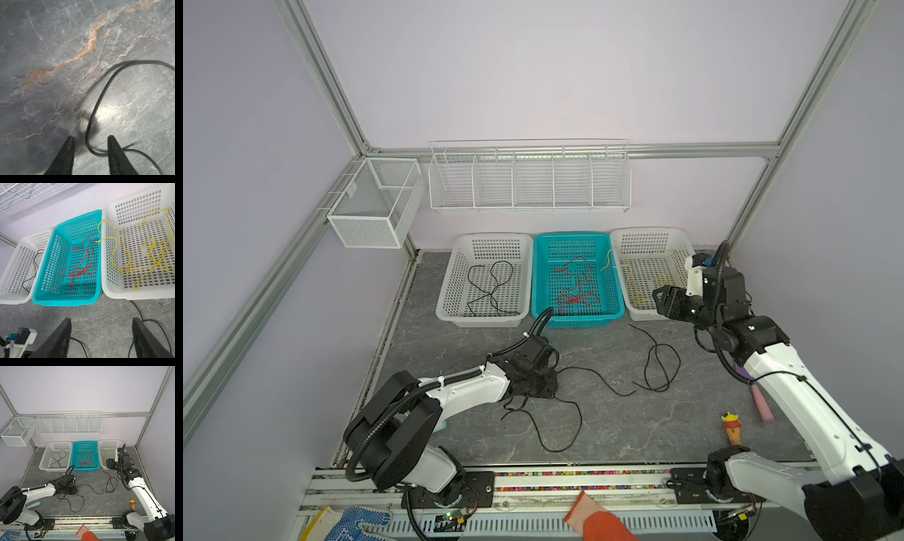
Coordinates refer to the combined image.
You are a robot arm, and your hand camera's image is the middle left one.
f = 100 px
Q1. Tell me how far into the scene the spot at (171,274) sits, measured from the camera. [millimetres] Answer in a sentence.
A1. From the viewpoint of this photo, the spot at (171,274) is 268 mm away.

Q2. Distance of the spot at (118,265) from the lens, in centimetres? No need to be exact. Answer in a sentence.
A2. Looking through the camera, the spot at (118,265) is about 35 cm away.

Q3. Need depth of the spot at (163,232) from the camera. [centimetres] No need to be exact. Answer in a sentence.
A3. The spot at (163,232) has a depth from the camera of 32 cm.

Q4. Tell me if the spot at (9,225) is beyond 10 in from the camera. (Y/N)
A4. Y

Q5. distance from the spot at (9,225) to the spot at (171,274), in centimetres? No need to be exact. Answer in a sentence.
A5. The Euclidean distance from the spot at (9,225) to the spot at (171,274) measures 87 cm.

